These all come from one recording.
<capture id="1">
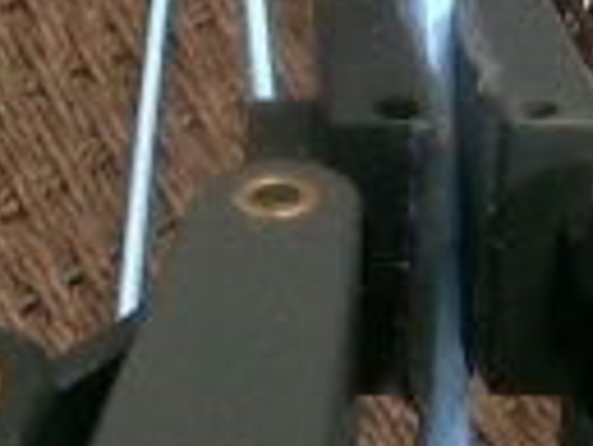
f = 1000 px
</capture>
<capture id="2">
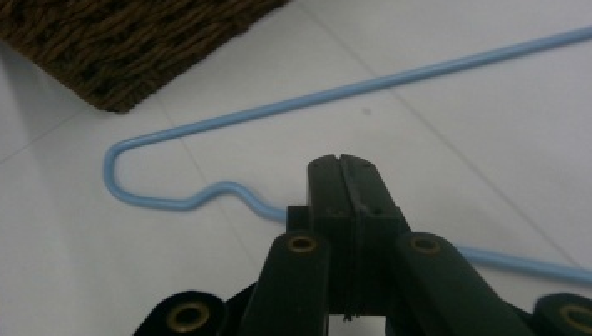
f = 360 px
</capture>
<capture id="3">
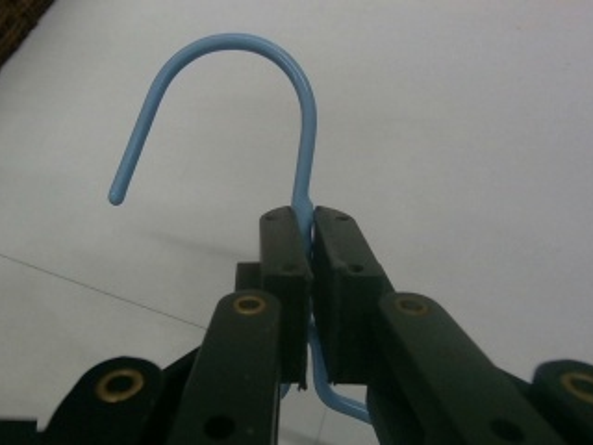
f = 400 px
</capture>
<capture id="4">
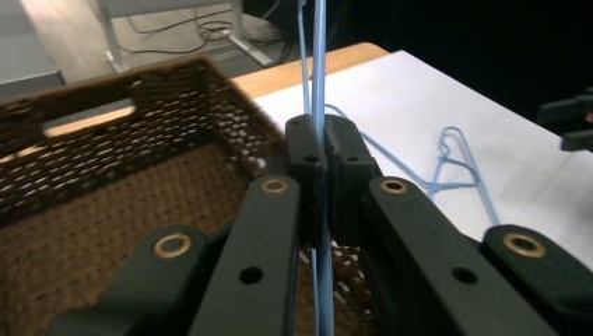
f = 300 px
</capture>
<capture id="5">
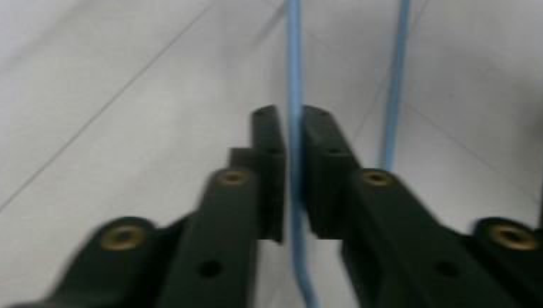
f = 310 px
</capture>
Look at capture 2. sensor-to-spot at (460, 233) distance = 5 inches
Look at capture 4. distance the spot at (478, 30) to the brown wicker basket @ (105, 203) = 51 inches
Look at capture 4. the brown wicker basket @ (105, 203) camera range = 13 inches
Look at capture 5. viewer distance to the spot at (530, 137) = 7 inches
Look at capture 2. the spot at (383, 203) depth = 3 inches
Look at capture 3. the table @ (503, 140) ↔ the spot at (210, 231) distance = 6 inches
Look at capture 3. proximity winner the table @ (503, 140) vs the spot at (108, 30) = the table @ (503, 140)
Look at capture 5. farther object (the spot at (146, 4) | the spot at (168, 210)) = the spot at (146, 4)
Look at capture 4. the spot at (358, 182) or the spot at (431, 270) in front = the spot at (431, 270)
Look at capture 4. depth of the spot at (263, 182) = 3 inches
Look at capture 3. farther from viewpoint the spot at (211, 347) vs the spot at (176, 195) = the spot at (176, 195)
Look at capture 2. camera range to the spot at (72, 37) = 6 inches
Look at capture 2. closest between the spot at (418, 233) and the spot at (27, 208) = the spot at (418, 233)
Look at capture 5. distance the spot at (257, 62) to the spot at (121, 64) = 2 inches
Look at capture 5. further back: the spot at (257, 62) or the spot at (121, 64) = the spot at (257, 62)
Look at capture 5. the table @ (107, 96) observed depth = 5 inches
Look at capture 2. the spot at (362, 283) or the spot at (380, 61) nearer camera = the spot at (362, 283)
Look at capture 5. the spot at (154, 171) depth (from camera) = 4 inches
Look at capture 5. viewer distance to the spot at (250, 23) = 6 inches
